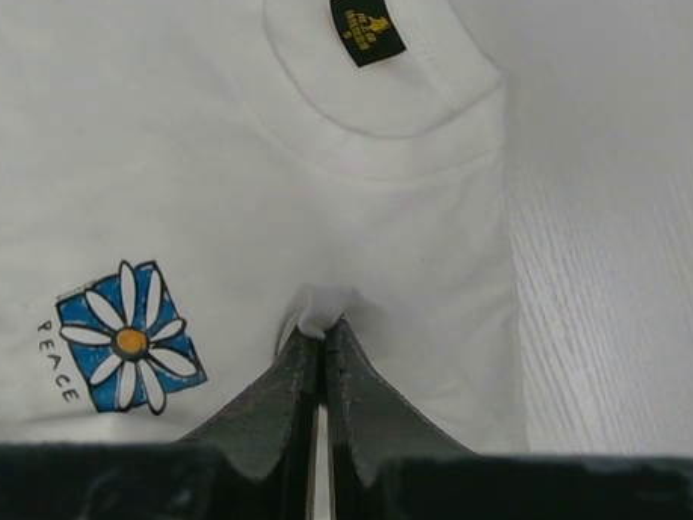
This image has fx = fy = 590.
Input: depth check: the surface at (396,446) vs the surface at (559,307), which is farther
Output: surface at (559,307)
Input: camera to the collar at (378,133) distance pls
Report lengths in m. Just the number.
Output: 0.316
Input: Report the depth value at the surface at (59,352). Report lengths in m. Just the number.
Output: 0.338
Input: depth from camera for the surface at (33,286)
Report lengths in m. Just the number.
Output: 0.340
Input: In three-dimensional space, how far apart are the collar at (378,133) and the surface at (396,446) (m)? Just the number.
Output: 0.258
Input: How far is the surface at (49,77) from me, looking through this camera (m)? Just the number.
Output: 0.340
Input: How far from the camera would you say the surface at (449,286) is (m)? Just the number.
Output: 0.312
Input: I want to know how far the surface at (550,363) is from the camera. Report lengths in m. Just the number.
Output: 0.306
